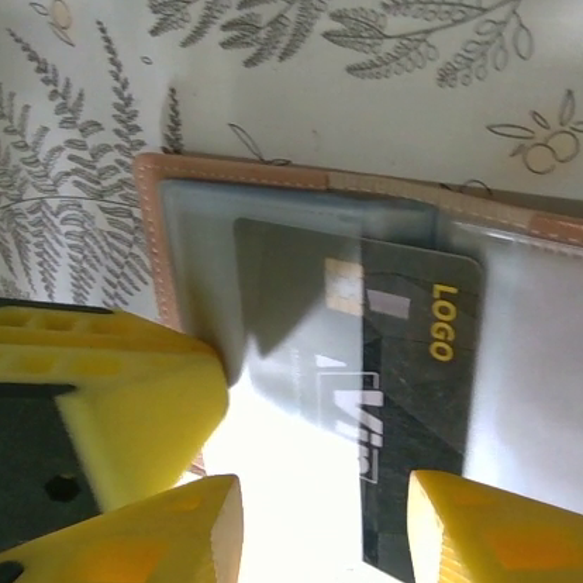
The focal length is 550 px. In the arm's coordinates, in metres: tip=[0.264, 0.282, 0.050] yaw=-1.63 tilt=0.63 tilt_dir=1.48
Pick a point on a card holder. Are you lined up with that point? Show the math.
Card holder: at (217, 169)
Spot straight below the gripper: (406, 413)
Error right in the image ≈ -0.056 m
Error up in the image ≈ 0.043 m
Image right, in the arm's axes = (cos(yaw), sin(yaw)) = (cos(-1.63), sin(-1.63)) = (-0.059, -0.998)
Image up, in the arm's axes = (-sin(yaw), cos(yaw)) = (0.998, -0.059)
Move = error right * image right + error up * image up = -0.056 * (-0.059, -0.998) + 0.043 * (0.998, -0.059) = (0.046, 0.053) m
New position = tip + move = (0.264, 0.282) + (0.046, 0.053) = (0.310, 0.335) m
Distance to move = sqrt(0.046^2 + 0.053^2) = 0.070 m
Lined up (within 0.02 m)? 0.070 >= 0.02, so no
